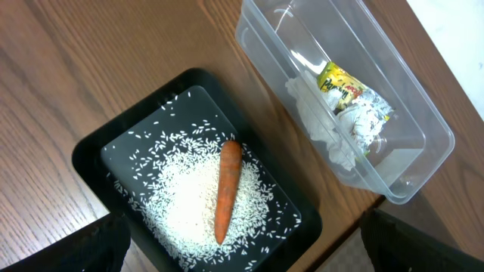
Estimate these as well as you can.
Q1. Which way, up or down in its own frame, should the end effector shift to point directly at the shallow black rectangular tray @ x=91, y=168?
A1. Down.

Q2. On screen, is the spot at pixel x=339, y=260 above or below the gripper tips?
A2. Below.

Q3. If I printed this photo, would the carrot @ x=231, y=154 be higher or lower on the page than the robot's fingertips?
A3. Higher.

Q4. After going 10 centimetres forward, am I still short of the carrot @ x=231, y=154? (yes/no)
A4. Yes.

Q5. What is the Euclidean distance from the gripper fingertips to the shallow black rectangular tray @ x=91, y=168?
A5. About 26.4 centimetres.

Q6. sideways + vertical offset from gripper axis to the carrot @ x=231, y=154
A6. Left: 1.5 centimetres, then down: 8.5 centimetres.

